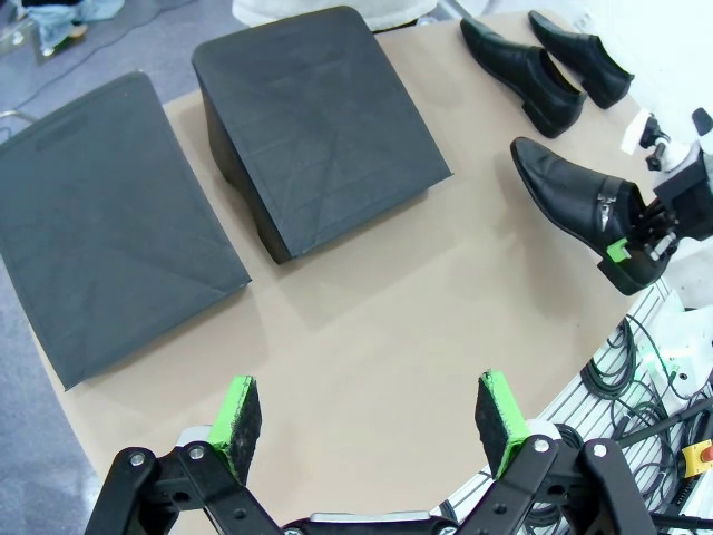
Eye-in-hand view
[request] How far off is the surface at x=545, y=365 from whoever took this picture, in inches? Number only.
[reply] 18.7
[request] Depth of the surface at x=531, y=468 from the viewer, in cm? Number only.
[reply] 8.5
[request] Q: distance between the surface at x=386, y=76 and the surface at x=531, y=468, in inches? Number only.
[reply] 17.6
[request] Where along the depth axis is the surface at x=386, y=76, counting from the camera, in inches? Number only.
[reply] 17.1
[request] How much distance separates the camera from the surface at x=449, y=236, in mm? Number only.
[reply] 496
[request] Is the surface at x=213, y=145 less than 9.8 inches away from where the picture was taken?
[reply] No.
